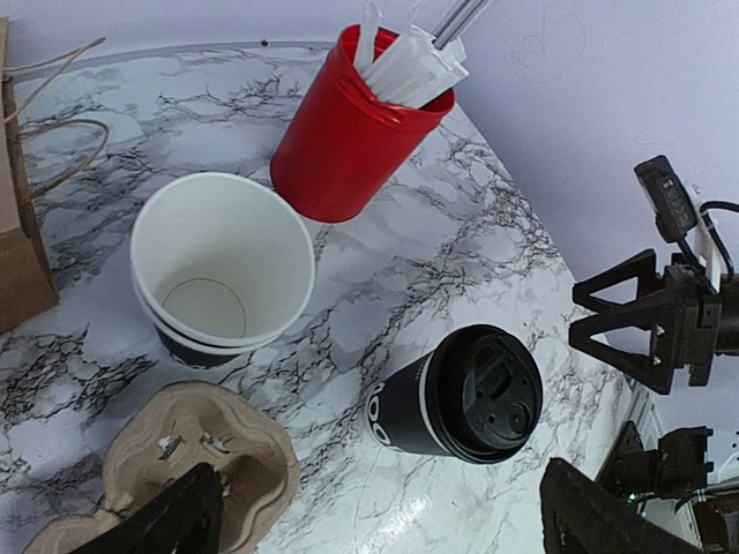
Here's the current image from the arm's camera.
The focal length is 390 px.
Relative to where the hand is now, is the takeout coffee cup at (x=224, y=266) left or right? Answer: left
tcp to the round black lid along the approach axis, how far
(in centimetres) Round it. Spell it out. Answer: eleven centimetres
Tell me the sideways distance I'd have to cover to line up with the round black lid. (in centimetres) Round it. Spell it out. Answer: right seven centimetres
